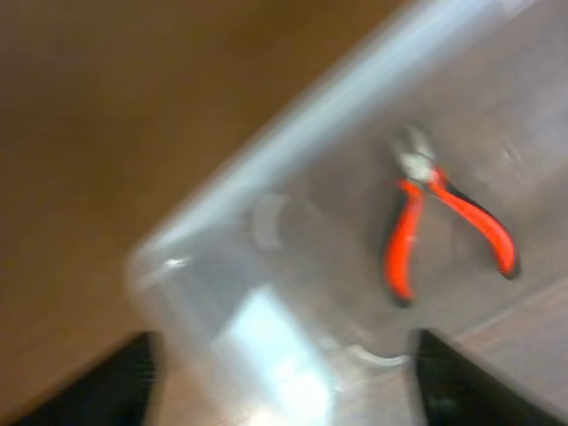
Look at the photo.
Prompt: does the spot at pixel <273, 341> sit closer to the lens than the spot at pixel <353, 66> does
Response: no

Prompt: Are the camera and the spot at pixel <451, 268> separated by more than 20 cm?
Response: yes

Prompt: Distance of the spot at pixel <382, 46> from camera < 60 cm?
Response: yes

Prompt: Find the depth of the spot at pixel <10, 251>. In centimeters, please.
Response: 32.4

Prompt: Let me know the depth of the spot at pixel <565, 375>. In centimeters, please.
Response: 24.7

